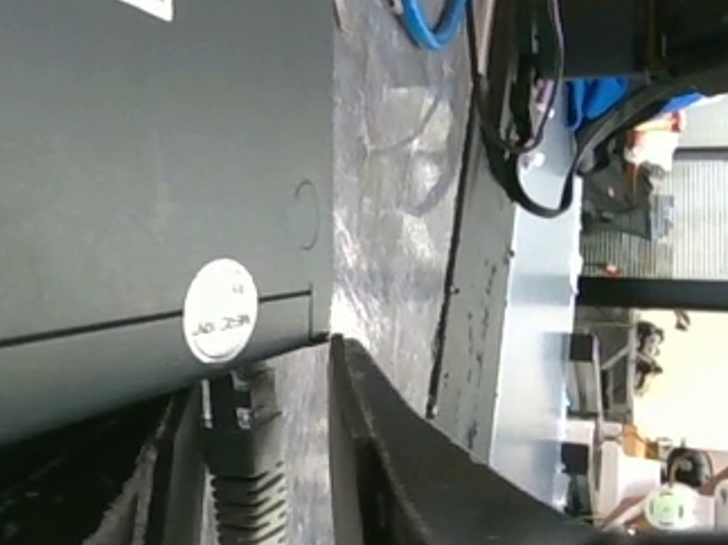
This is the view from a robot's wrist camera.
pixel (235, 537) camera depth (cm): 13.2
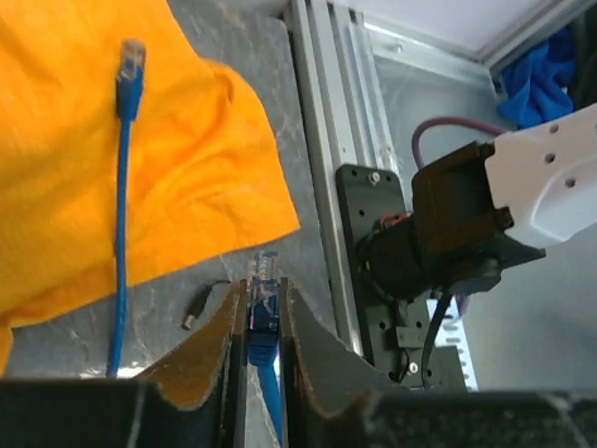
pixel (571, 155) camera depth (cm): 27.4
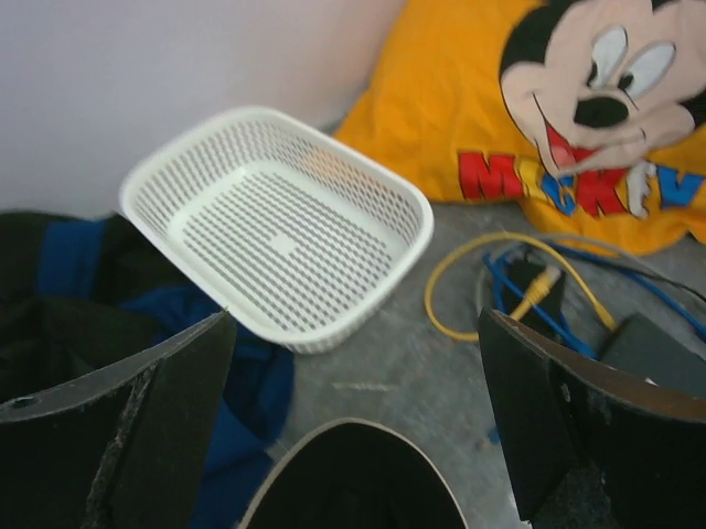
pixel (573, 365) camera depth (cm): 9.4
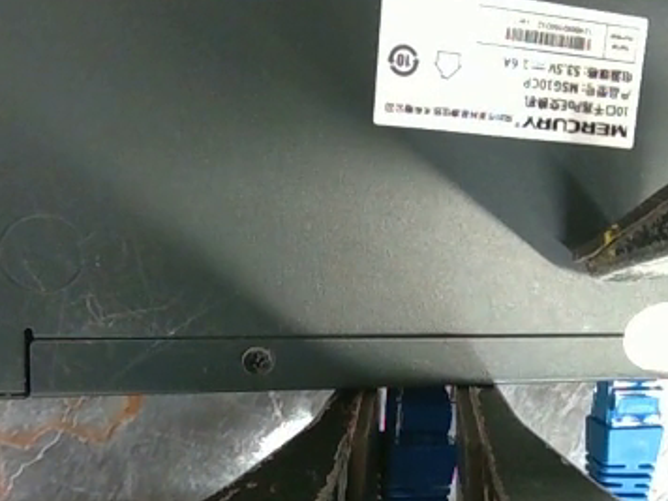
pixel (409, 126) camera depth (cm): 11.4
